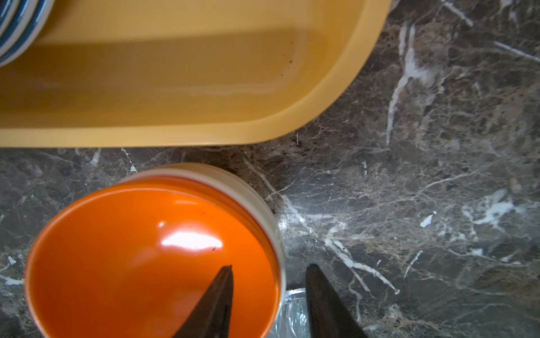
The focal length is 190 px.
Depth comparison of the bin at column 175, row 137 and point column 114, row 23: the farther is point column 114, row 23.
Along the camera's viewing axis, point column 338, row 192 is 14.9cm out.
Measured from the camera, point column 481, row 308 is 16.3cm away.
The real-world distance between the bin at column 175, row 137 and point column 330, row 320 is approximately 8.2cm.
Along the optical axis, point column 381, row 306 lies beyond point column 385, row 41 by 5.1cm.
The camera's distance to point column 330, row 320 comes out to 6.1cm.
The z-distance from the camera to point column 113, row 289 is 11.4cm.
